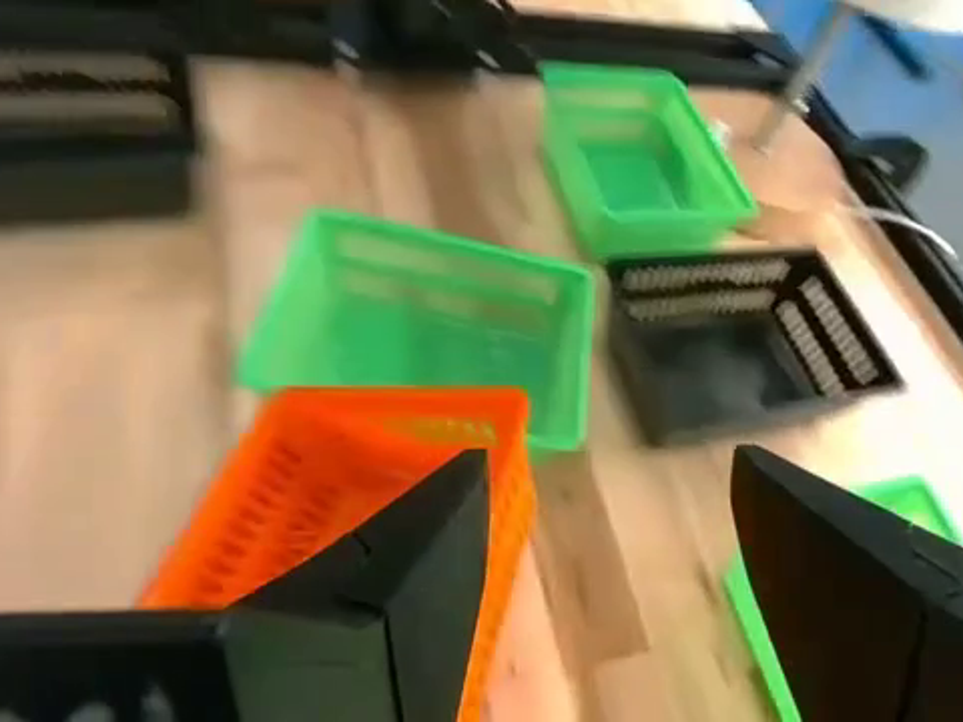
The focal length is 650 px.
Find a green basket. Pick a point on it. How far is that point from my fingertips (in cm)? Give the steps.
Where the fingertips would meet: at (621, 472), depth ≈ 10.9 cm
Green basket: at (408, 307), depth ≈ 36.7 cm
Ahead = object depth - fingertip depth = 36.7 - 10.9 = 25.8 cm
Right of the fingertips ≈ -9.5 cm
Down from the fingertips ≈ -4.8 cm
Total distance = √(ahead² + right² + down²) = √(25.8² + (-9.5)² + (-4.8)²) = 27.9 cm
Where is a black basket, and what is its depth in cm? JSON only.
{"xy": [747, 349], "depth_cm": 42.5}
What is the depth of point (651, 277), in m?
0.385
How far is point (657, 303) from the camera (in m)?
0.403
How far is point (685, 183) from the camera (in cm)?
48.1
